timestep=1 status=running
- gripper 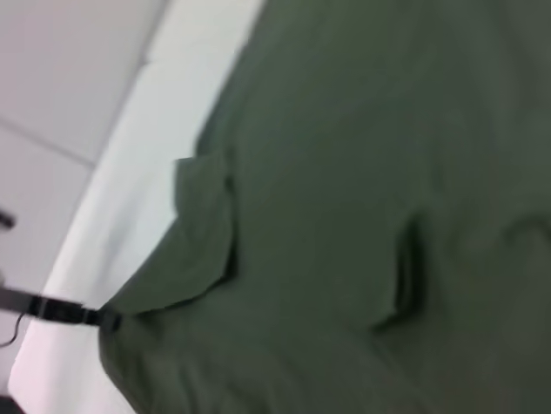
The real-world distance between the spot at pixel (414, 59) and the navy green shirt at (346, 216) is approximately 14.7 centimetres.
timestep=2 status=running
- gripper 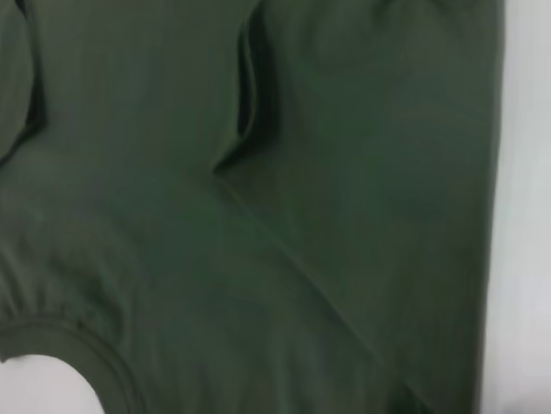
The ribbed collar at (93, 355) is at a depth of 32.9 centimetres.
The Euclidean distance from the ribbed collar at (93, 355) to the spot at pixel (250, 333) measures 12.7 centimetres.
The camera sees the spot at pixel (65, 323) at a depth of 34.7 centimetres.
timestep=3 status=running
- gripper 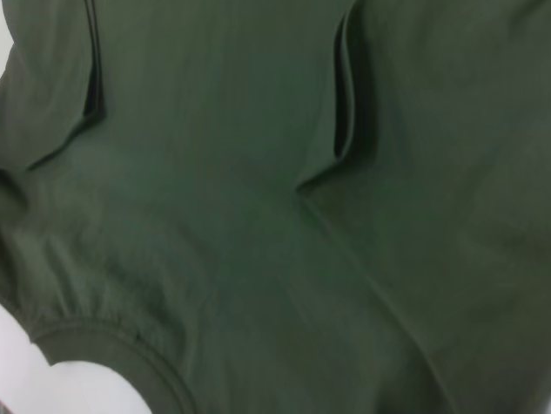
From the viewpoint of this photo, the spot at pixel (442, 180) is 20.9 centimetres away.
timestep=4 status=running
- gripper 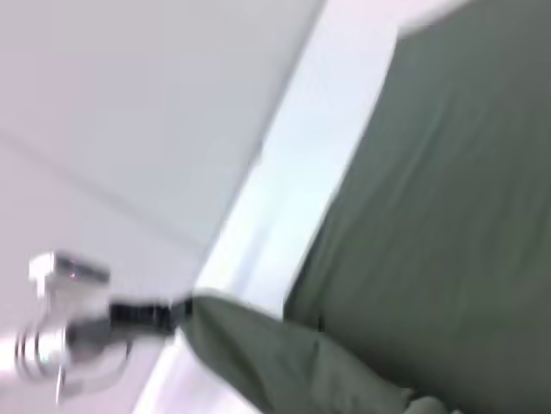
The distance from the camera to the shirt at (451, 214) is 46.5 centimetres.
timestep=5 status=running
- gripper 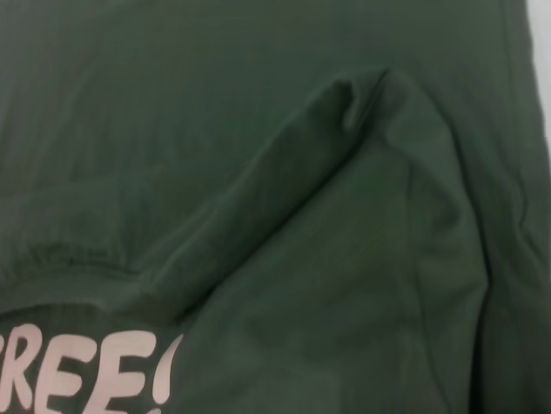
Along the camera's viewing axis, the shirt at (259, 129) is 30.4 centimetres out.
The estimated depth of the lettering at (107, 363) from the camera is 29.1 centimetres.
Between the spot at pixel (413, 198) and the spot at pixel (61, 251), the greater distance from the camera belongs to the spot at pixel (61, 251).
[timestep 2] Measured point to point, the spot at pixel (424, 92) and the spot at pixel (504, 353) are 10.4 centimetres apart.
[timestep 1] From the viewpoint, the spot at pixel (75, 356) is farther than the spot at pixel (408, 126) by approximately 30.3 centimetres.
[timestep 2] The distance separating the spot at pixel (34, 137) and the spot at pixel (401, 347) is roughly 31.8 centimetres.
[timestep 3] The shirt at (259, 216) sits 26.9 centimetres from the camera.
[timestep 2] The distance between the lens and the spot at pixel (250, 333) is 25.6 centimetres.
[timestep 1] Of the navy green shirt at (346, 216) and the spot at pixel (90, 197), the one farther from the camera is the spot at pixel (90, 197).
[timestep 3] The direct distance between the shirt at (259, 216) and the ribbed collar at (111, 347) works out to 14.2 centimetres.
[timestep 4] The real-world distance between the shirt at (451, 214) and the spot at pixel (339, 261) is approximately 14.9 centimetres.
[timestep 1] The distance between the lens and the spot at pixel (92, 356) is 68.9 centimetres.
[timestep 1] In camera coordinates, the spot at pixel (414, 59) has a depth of 45.1 centimetres.
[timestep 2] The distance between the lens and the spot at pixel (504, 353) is 18.8 centimetres.
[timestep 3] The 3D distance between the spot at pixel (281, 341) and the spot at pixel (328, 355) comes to 2.7 centimetres.
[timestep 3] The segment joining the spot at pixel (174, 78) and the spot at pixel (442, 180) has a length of 18.8 centimetres.
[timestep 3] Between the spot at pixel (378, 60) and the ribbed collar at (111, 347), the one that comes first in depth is the spot at pixel (378, 60).
